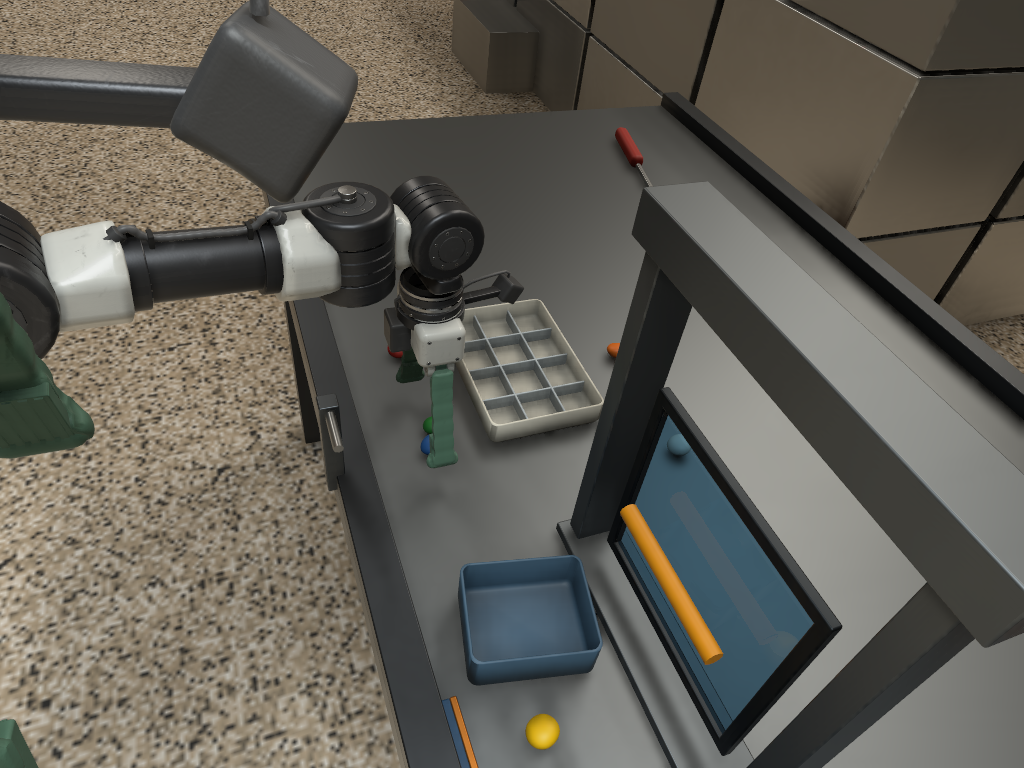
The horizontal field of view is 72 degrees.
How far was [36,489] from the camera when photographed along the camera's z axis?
169.9cm

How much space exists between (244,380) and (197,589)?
66.3 centimetres

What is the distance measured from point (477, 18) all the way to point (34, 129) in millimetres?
2083

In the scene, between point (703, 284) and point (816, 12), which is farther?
point (816, 12)

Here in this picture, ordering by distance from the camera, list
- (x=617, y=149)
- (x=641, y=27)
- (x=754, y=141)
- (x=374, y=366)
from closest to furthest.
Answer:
(x=374, y=366) < (x=617, y=149) < (x=754, y=141) < (x=641, y=27)

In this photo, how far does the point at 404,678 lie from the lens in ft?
2.003

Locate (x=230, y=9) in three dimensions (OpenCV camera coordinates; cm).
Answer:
(-165.8, -220.6, 417.2)

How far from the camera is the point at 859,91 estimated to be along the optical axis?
6.088ft

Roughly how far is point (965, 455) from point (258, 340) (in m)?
2.072

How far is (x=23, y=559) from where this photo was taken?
1.567 metres

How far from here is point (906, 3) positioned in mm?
1690

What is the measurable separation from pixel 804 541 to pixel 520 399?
369mm

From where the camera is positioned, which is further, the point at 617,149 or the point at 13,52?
the point at 13,52

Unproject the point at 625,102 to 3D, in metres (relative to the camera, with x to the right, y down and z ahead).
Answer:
(0.469, -1.162, 2.924)

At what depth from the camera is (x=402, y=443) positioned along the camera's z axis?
0.839 metres

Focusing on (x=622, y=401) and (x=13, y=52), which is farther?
(x=13, y=52)

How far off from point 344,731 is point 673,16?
8.100 feet

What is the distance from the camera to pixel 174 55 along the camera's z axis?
3.612 metres

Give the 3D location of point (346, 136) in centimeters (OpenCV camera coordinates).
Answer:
(-32.4, -48.4, 138.5)

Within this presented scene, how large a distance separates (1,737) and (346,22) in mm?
4712

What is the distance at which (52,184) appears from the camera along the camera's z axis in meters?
2.648

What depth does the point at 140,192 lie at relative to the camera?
2671 millimetres

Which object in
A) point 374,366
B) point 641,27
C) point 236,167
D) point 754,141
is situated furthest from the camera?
point 641,27
